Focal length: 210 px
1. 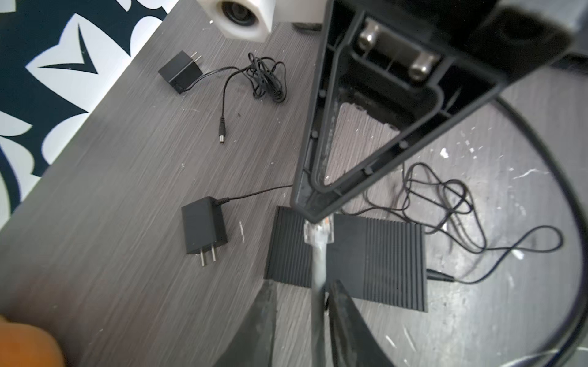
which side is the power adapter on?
left
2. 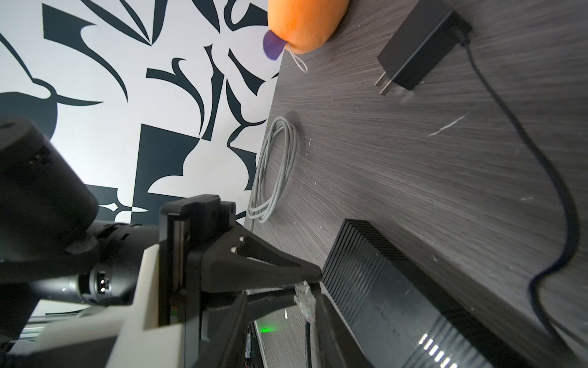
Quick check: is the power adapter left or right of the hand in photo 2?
right
